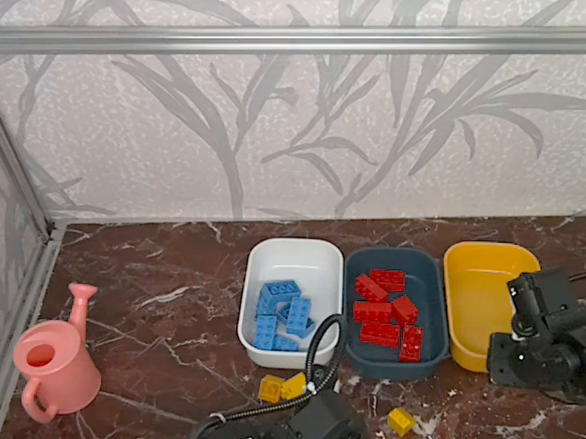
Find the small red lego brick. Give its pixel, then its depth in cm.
(404, 310), 106.1 cm
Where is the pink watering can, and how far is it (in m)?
(64, 378), 0.891 m
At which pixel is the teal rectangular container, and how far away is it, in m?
(425, 273), 1.091 m
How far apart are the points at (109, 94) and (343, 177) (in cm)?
44.0
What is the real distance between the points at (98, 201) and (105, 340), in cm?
31.7
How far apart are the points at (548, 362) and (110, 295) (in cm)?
77.6
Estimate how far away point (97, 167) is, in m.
1.168
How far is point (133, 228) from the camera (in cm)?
124.7
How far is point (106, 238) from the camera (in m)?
1.217
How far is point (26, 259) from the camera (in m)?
1.223
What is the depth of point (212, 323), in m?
1.088
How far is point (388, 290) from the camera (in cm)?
109.1
